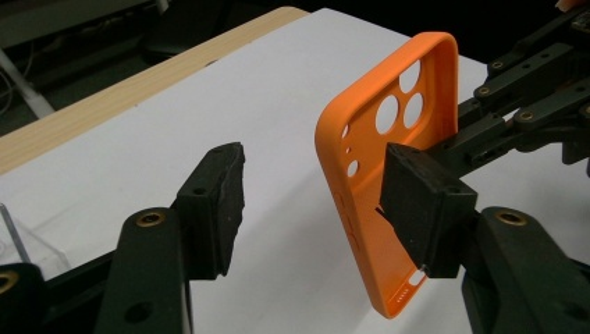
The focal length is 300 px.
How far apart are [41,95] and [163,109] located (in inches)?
56.40

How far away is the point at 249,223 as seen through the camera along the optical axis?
279 mm

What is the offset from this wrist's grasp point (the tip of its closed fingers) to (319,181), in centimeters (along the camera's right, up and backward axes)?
(1.5, -1.3, -19.8)

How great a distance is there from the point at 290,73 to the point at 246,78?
0.203ft

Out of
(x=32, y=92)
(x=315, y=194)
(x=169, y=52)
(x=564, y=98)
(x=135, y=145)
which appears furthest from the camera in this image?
(x=32, y=92)

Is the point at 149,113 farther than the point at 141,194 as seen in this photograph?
Yes

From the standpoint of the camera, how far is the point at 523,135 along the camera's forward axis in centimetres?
14.0

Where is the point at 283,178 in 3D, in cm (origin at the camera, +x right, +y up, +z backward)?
(-1.2, -1.2, -31.2)

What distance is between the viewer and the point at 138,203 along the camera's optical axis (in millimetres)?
292

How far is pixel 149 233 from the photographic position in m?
0.07

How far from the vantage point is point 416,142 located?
14.8 cm

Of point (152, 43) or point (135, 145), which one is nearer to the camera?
point (135, 145)

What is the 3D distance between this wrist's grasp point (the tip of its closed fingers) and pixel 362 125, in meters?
0.03

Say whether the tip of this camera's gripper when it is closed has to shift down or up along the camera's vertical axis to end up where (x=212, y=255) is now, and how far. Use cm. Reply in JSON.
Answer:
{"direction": "down", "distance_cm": 2.1}

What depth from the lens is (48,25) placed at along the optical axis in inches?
51.86

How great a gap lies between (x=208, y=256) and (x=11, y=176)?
1.182 ft

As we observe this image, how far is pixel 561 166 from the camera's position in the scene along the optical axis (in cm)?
32.2

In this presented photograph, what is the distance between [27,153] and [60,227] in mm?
152

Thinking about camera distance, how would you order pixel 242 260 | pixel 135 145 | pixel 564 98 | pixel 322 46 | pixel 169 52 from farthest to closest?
pixel 169 52 → pixel 322 46 → pixel 135 145 → pixel 242 260 → pixel 564 98

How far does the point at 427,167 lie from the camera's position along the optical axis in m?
0.08

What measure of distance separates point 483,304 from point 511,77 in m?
0.14

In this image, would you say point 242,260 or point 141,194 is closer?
point 242,260

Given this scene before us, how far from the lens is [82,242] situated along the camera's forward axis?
0.27m

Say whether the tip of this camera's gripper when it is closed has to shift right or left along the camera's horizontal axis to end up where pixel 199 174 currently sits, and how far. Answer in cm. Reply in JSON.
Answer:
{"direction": "left", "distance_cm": 3.7}

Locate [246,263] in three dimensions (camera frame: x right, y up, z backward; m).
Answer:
(-0.040, -0.081, -0.254)

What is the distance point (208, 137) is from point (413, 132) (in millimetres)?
259

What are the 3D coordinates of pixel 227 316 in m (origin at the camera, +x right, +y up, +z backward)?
(-0.051, -0.113, -0.228)
